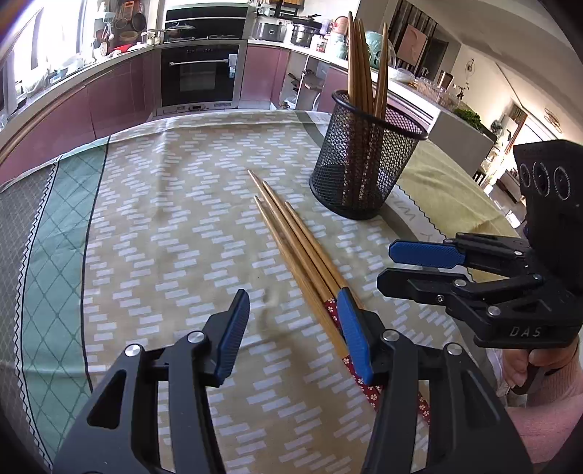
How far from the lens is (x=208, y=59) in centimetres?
151.0

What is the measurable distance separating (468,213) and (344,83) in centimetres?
104.5

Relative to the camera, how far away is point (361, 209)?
0.20 metres

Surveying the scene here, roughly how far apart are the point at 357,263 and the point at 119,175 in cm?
24.5

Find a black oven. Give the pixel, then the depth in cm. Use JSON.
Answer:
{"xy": [198, 74], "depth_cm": 160.3}

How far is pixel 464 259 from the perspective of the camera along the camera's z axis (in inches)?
5.17

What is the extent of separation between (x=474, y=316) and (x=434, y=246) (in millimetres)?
75

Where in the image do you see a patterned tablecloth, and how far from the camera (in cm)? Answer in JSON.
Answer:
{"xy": [153, 203], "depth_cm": 16.4}

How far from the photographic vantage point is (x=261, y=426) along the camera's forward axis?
0.09 metres

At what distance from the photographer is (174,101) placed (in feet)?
5.67

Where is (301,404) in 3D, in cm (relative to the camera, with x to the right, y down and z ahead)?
(0.5, 9.4, 10.0)

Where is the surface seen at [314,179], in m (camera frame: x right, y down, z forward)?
(0.021, -0.055, 0.211)

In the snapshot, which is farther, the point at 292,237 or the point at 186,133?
the point at 186,133

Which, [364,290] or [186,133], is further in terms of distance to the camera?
[186,133]

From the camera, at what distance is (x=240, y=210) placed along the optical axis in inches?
7.15

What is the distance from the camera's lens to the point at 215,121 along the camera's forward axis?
0.828 ft

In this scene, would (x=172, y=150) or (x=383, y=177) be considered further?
(x=172, y=150)

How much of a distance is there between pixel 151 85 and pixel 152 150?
2138 mm

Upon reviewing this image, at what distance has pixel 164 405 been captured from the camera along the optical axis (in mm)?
80
